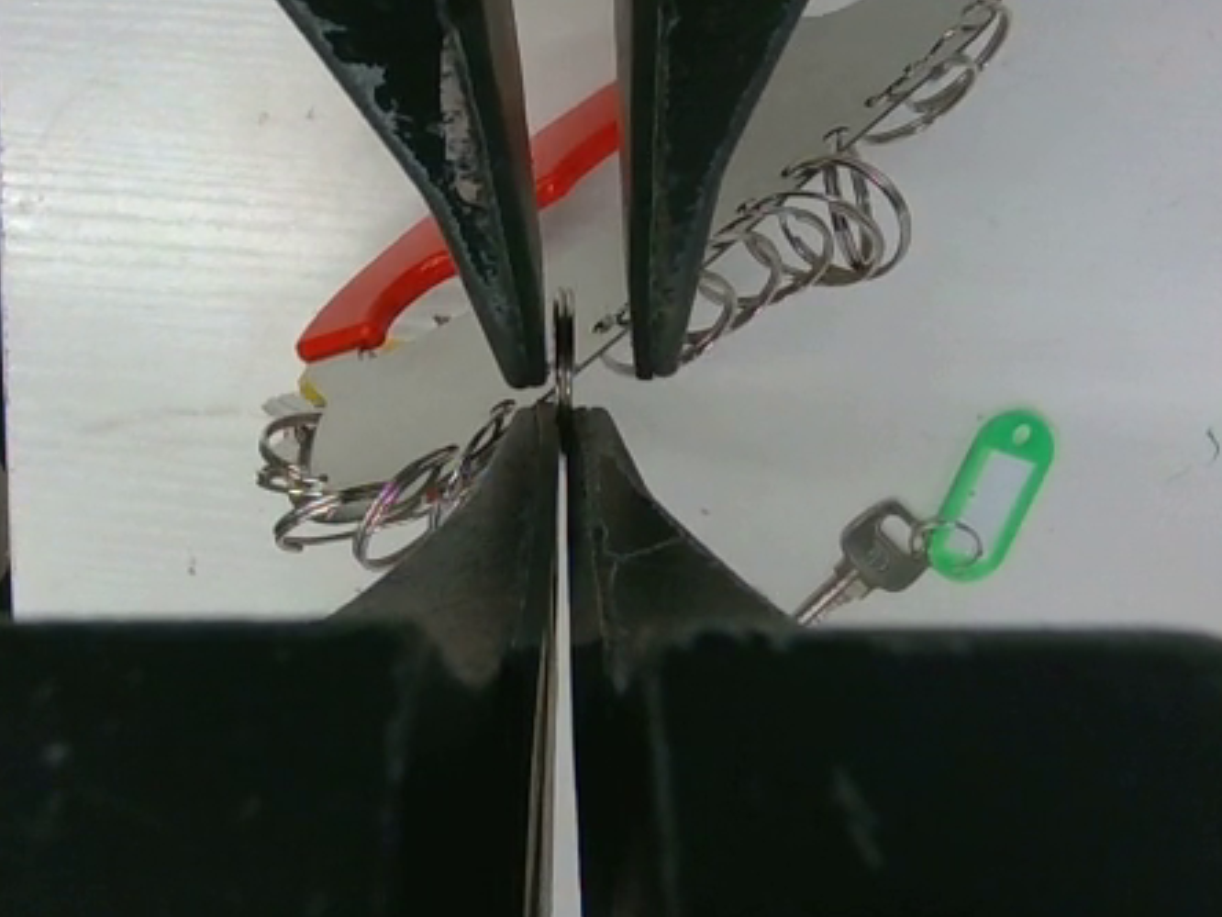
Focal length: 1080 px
Is it wrong to say the red handle isn't to the right of the green-tagged key at x=994, y=491?
=> no
Would 'it's to the left of the green-tagged key at x=994, y=491' be a correct hint for locating the red handle in this photo?
=> yes
If you convert top-origin pixel y to y-up coordinates using y' = height - y, which has the smaller y', the red handle or the green-tagged key at x=994, y=491?
=> the green-tagged key
In standard image coordinates, where y grows downward, which of the red handle or the green-tagged key at x=994, y=491 has the smaller y value?
=> the red handle
